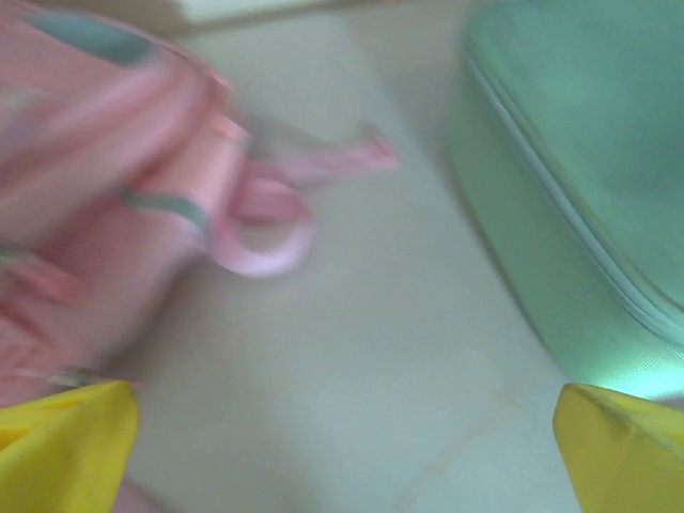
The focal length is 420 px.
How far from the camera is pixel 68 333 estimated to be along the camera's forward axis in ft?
0.659

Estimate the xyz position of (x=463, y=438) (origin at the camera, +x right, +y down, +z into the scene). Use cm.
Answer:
(6.4, 9.4, 21.5)

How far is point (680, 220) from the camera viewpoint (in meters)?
0.166

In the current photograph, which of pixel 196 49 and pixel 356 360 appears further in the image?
pixel 196 49

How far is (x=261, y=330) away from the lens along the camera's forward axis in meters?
0.253

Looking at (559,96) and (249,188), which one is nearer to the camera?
(559,96)

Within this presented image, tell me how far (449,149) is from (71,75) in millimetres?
244

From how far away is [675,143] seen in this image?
0.185 meters

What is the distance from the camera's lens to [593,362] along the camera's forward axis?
0.669 ft

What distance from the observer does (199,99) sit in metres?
0.261

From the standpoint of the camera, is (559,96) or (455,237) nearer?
(559,96)

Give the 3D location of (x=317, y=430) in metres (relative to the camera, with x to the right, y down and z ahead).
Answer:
(-0.012, 0.092, 0.223)

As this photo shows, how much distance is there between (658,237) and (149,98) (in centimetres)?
26.5

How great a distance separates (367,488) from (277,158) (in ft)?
0.752

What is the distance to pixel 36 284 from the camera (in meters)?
0.197

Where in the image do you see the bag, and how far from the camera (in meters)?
(107, 203), 0.224 meters

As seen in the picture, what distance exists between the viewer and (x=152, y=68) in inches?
9.90

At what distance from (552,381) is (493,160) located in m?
0.125
